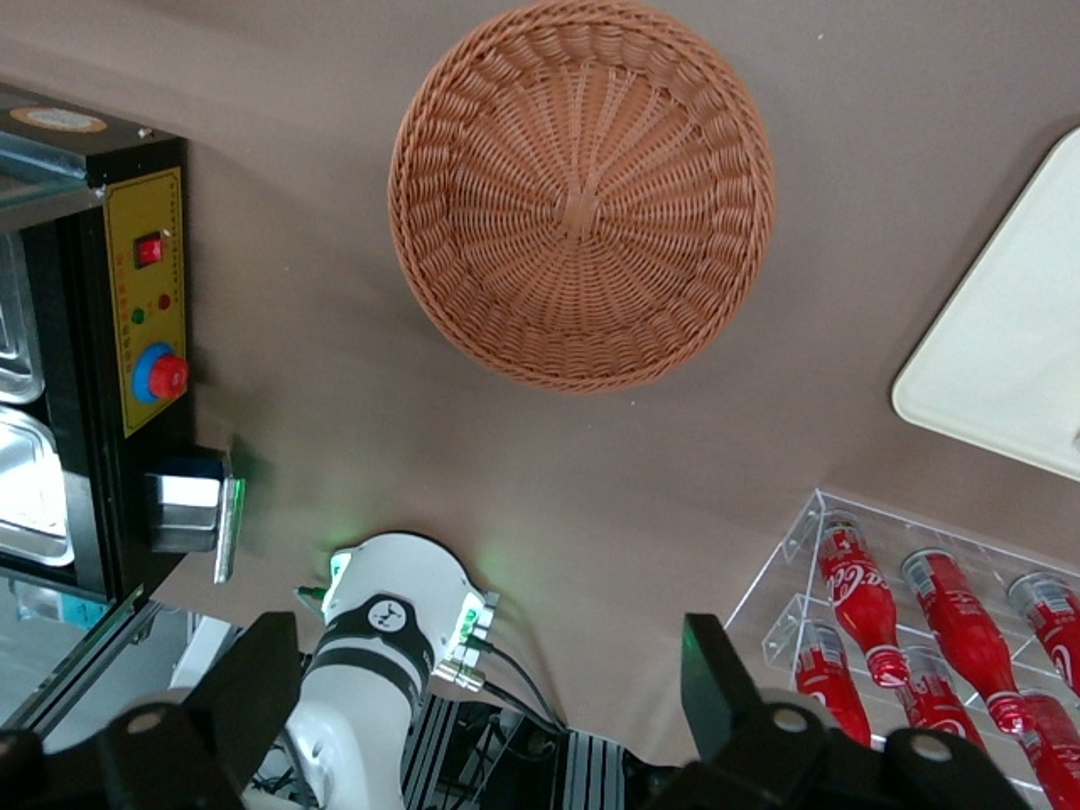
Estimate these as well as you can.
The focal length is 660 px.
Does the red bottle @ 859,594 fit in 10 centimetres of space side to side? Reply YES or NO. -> YES.
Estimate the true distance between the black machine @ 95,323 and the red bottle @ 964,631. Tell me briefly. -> Going straight from the black machine @ 95,323 to the red bottle @ 964,631 covers 77.3 centimetres.
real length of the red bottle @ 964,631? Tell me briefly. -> Measured along its longest side, the red bottle @ 964,631 is about 18.4 centimetres.
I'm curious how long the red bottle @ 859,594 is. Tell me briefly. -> End to end, the red bottle @ 859,594 spans about 16.3 centimetres.
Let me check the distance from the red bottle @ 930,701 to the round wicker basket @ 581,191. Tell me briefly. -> The red bottle @ 930,701 and the round wicker basket @ 581,191 are 50.5 centimetres apart.
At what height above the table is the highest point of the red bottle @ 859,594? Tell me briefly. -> The top of the red bottle @ 859,594 is 17.3 centimetres above the table.
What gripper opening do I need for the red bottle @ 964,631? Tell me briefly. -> In reality, the red bottle @ 964,631 is 4.9 centimetres wide.
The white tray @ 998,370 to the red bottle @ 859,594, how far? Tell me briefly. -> Measured point to point, the white tray @ 998,370 and the red bottle @ 859,594 are 23.0 centimetres apart.
